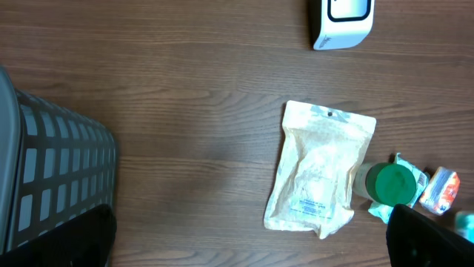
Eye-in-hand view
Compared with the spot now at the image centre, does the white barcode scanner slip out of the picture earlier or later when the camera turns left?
earlier
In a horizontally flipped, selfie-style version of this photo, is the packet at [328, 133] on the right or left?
left
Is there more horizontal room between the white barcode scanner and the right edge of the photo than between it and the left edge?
no
